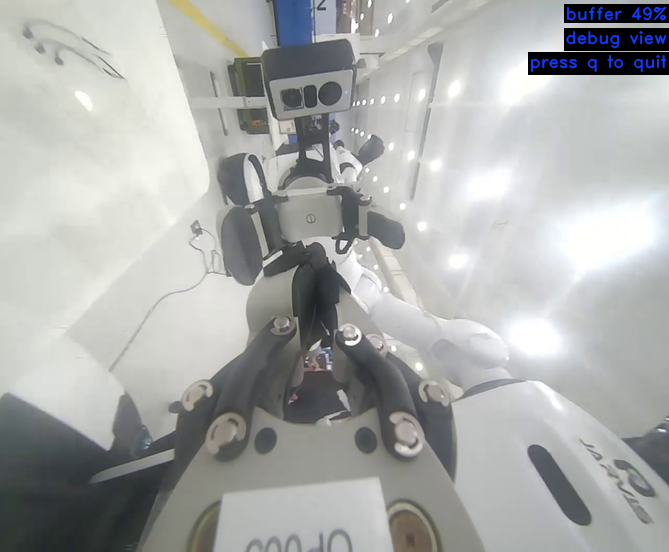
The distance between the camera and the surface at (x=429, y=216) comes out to 5.39 m.
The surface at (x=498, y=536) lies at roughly 0.25 m from the camera.
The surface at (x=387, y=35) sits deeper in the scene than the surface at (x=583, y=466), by 5.14 m.
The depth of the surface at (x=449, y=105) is 4.62 m.
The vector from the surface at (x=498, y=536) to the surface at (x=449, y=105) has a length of 6.14 m.
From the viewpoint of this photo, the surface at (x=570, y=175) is 3.11 m away.
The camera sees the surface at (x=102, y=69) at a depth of 0.25 m.
